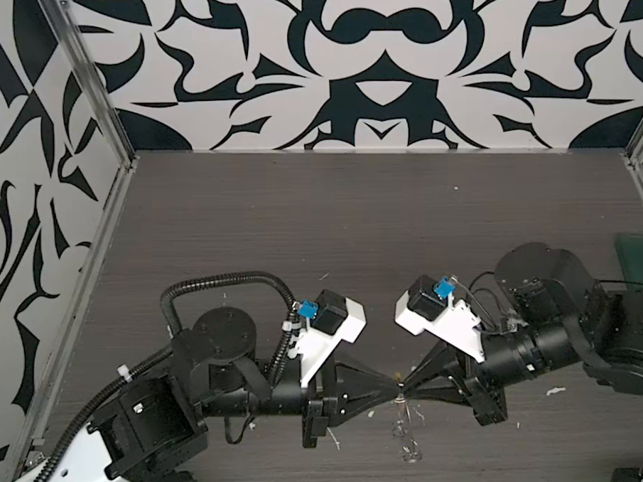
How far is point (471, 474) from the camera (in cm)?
81.0
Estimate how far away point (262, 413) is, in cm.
52.9
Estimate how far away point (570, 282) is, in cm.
44.7
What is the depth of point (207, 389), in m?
0.487
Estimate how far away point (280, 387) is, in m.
0.528
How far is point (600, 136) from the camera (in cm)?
124.6
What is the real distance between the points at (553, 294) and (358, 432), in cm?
51.1
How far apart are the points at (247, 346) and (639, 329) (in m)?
0.327
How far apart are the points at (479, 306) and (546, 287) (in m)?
0.081
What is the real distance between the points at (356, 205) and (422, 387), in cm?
61.6
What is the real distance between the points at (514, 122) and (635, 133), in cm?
28.4
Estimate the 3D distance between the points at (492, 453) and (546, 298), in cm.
47.9
